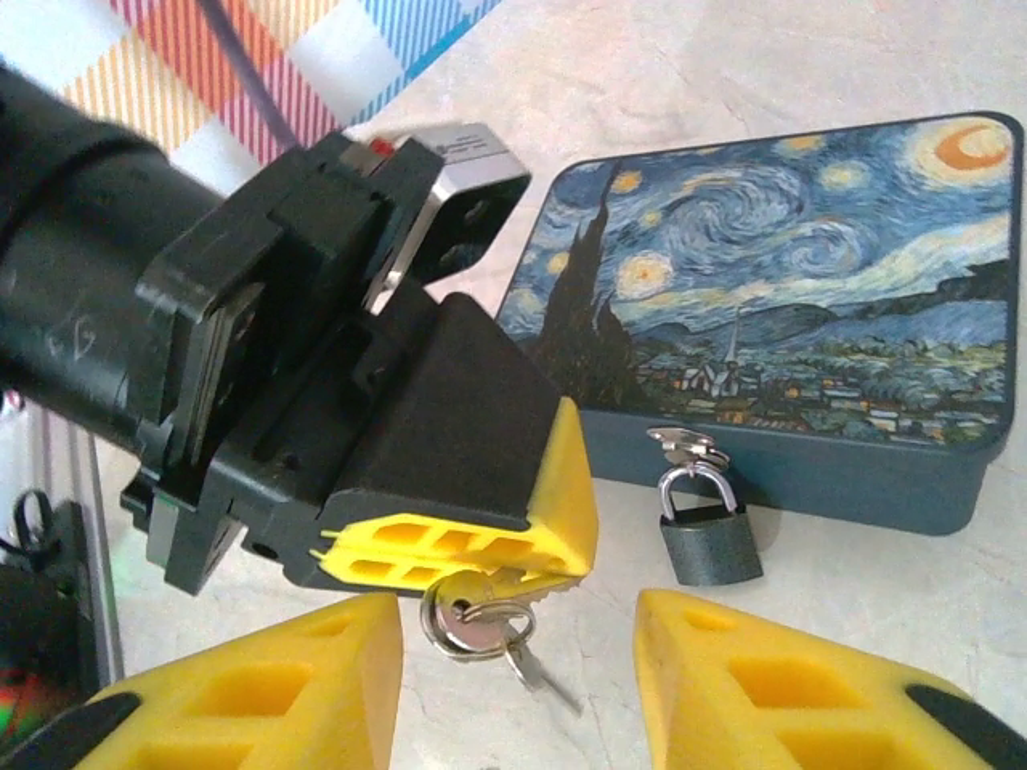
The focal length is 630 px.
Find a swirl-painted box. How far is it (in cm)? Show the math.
Position in the image: (771, 307)
Endpoints: (500, 311), (1016, 325)
Span in pixels = √((1016 - 500)² + (325 - 311)²) = 516 px
Physical span ≈ 17.1 cm
Distance from the camera = focal length × physical span / span in pixels = 630 × 17.1 / 516 = 20.9 cm
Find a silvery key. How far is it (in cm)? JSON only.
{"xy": [483, 595], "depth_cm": 13.8}
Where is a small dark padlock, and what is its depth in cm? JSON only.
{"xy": [706, 526], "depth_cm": 22.7}
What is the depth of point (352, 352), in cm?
13.0
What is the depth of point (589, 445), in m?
0.250
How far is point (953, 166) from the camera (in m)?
0.204
